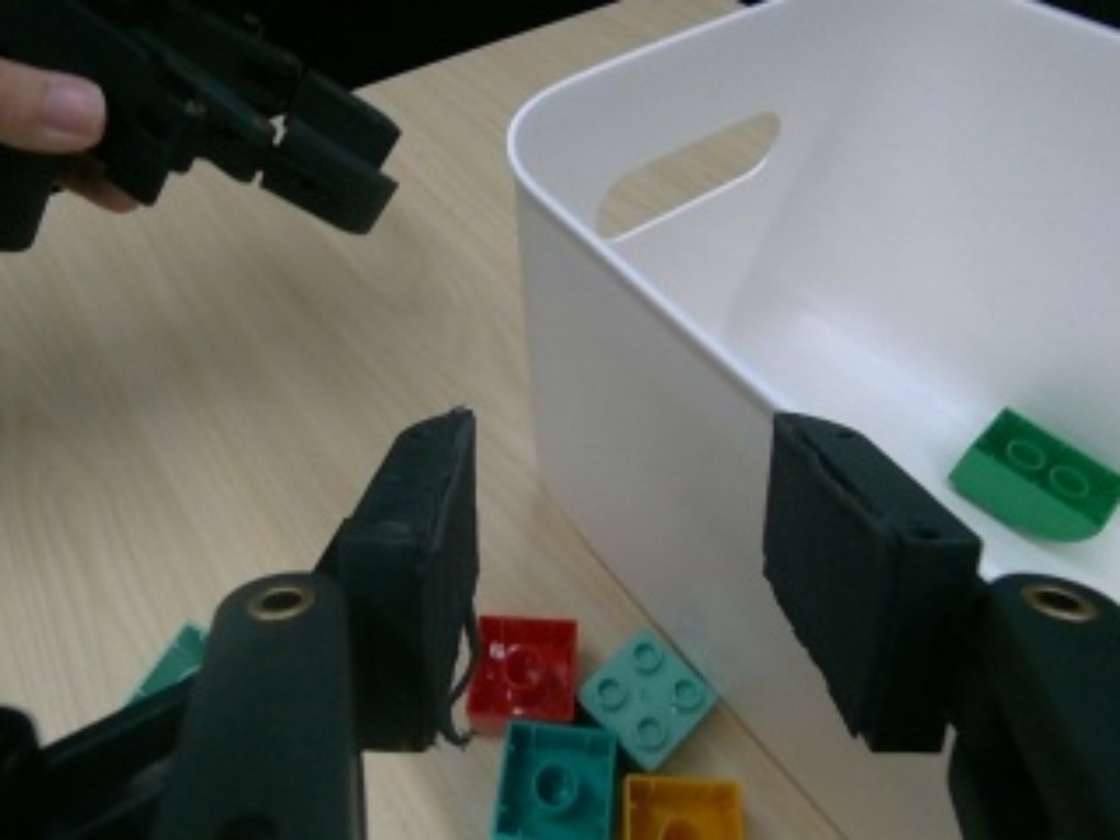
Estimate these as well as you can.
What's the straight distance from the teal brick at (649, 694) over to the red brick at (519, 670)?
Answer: Approximately 0.040 m.
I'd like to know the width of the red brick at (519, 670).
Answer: I'd say 0.031 m.
